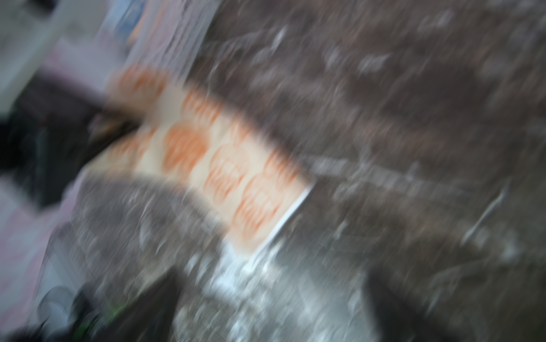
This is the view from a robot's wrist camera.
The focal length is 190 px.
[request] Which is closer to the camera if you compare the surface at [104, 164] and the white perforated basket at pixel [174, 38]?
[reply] surface at [104, 164]
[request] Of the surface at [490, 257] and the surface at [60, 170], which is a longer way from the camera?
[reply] surface at [490, 257]
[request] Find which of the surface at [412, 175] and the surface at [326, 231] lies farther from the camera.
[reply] surface at [326, 231]
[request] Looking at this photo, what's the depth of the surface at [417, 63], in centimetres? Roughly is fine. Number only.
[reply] 19
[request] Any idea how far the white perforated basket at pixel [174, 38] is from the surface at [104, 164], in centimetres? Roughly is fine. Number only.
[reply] 19
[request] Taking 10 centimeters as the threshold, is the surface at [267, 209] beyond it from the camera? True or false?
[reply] True.
